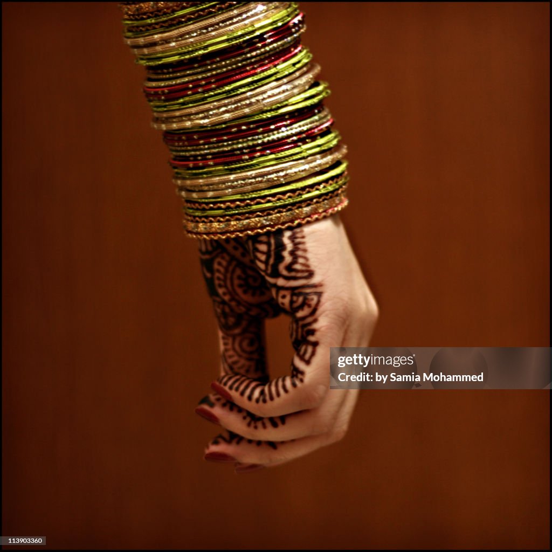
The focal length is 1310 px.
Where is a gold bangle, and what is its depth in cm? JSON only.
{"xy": [246, 101], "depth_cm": 50.4}
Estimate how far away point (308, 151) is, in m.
0.51
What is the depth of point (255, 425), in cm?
52.6
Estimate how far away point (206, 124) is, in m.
0.51
